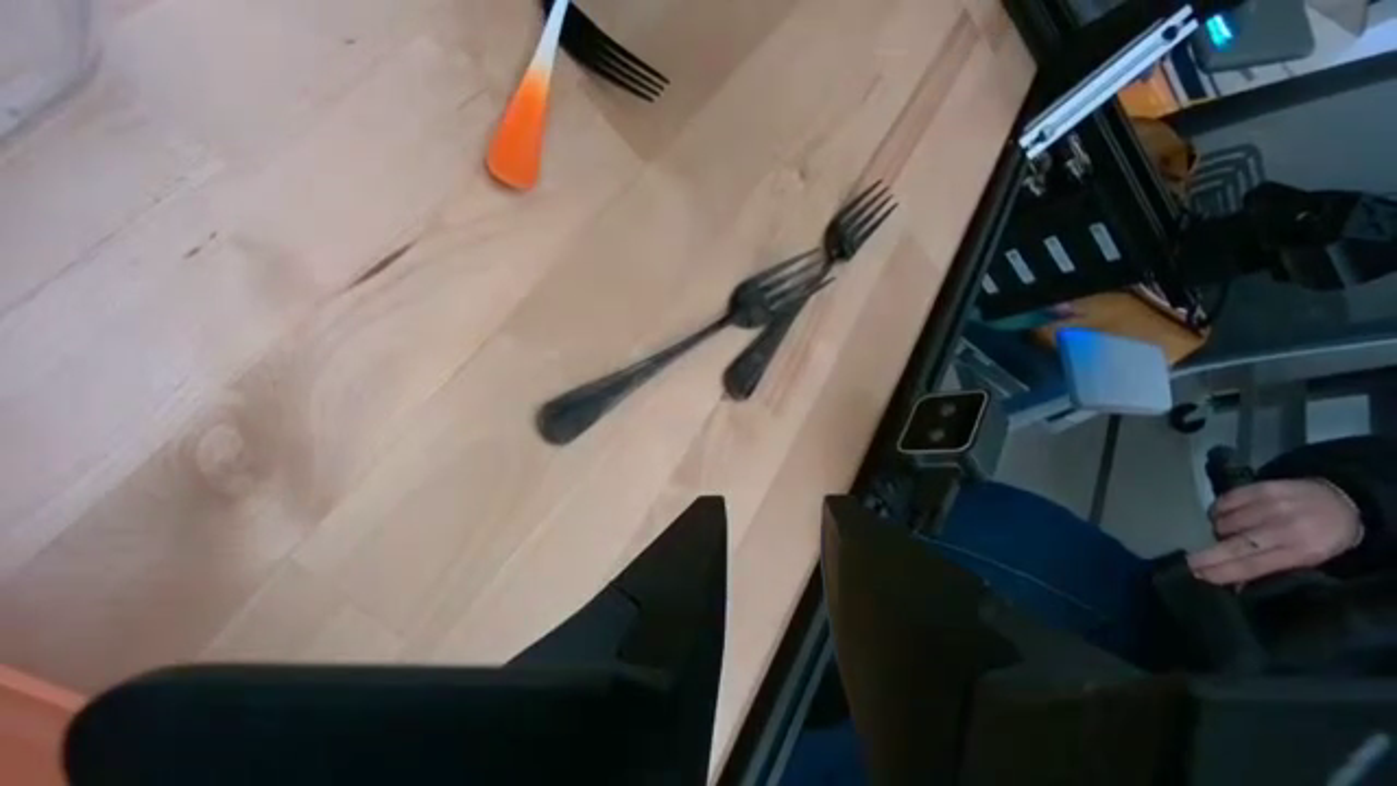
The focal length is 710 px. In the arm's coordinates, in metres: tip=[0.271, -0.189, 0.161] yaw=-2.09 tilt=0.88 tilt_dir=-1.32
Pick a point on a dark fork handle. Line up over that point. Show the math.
Dark fork handle: at (745, 372)
Going straight down, the gripper lands at: (408, 542)
Offset right in the image ≈ 0.148 m
Offset up in the image ≈ 0.081 m
Image right, in the arm's axes = (cos(yaw), sin(yaw)) = (cos(-2.09), sin(-2.09)) = (-0.496, -0.868)
Image up, in the arm's axes = (-sin(yaw), cos(yaw)) = (0.868, -0.496)
Move = offset right × image right + offset up × image up = 0.148 × (-0.496, -0.868) + 0.081 × (0.868, -0.496) = (-0.003, -0.169) m
Goal = tip + move = (0.271, -0.189) + (-0.003, -0.169) = (0.268, -0.358) m
Distance to move = √((-0.003)² + (-0.169)²) = 0.169 m
Lined up before the move (within 0.02 m)? 0.169 ≥ 0.02, so no
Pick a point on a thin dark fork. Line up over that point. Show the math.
Thin dark fork: at (590, 44)
Going straight down, the gripper lands at: (408, 542)
Offset right in the image ≈ 0.058 m
Offset up in the image ≈ 0.216 m
Image right, in the arm's axes = (cos(yaw), sin(yaw)) = (cos(-2.09), sin(-2.09)) = (-0.496, -0.868)
Image up, in the arm's axes = (-sin(yaw), cos(yaw)) = (0.868, -0.496)
Move = offset right × image right + offset up × image up = 0.058 × (-0.496, -0.868) + 0.216 × (0.868, -0.496) = (0.159, -0.157) m
Goal = tip + move = (0.271, -0.189) + (0.159, -0.157) = (0.430, -0.346) m
Distance to move = √(0.159² + (-0.157)²) = 0.223 m
Lined up before the move (within 0.02 m)? 0.223 ≥ 0.02, so no
